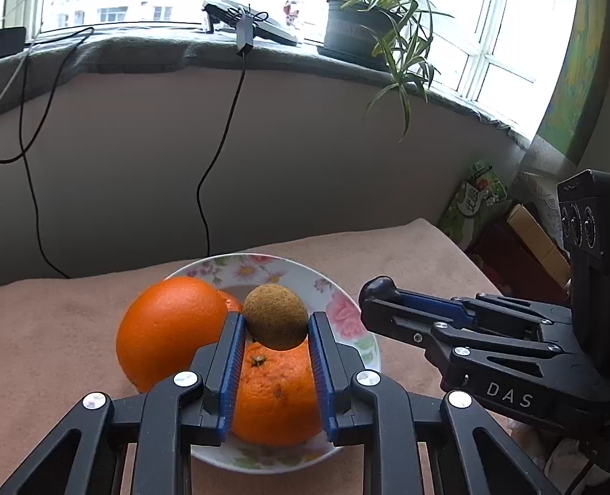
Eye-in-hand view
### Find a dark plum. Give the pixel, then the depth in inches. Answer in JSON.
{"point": null, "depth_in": null}

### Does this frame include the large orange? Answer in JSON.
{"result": true}

